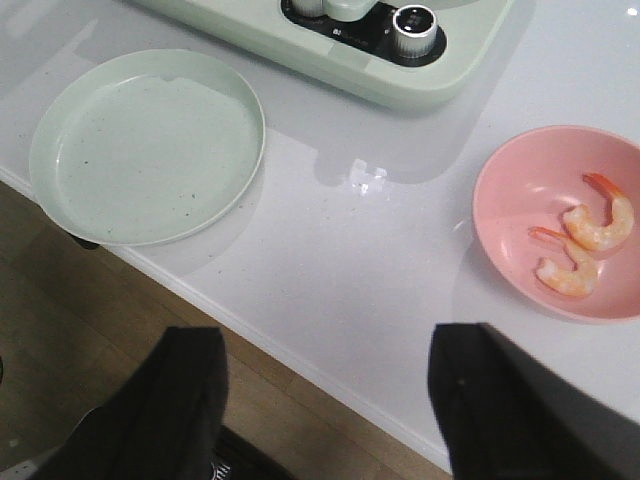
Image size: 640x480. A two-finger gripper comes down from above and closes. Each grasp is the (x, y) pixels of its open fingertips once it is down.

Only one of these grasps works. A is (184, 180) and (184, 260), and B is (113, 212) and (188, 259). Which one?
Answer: A

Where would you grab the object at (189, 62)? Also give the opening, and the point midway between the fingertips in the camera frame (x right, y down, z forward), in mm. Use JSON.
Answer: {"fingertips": [[225, 112], [264, 92]], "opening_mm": 37, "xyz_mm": [-61, -107, 417]}

